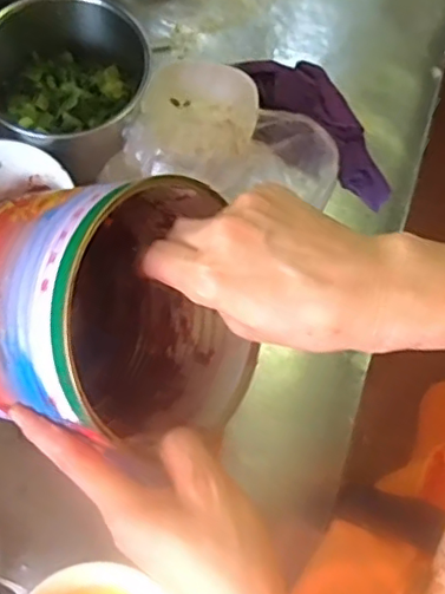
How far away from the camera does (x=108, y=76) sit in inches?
26.15

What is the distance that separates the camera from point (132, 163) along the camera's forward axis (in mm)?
605

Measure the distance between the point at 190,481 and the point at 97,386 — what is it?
16.8 centimetres

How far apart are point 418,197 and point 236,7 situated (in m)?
0.891

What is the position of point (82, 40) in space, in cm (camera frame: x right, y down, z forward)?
(-14.5, -26.1, 66.6)

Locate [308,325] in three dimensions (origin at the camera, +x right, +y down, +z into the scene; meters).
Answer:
(0.038, 0.012, 0.324)

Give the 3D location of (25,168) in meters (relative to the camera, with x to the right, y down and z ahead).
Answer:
(-0.184, -0.120, 0.605)

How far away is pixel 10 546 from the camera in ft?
1.793

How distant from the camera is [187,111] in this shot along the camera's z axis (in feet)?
2.261

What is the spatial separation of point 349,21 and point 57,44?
324 millimetres

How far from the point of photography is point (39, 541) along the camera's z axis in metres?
0.562

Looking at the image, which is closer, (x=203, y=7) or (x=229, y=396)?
(x=229, y=396)

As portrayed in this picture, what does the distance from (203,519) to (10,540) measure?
296 mm

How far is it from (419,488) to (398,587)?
0.070 metres

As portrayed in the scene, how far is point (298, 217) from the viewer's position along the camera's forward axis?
33.7cm

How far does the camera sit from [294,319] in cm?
32.4

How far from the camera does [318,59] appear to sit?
0.728 m

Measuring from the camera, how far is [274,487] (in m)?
0.591

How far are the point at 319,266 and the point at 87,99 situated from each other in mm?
411
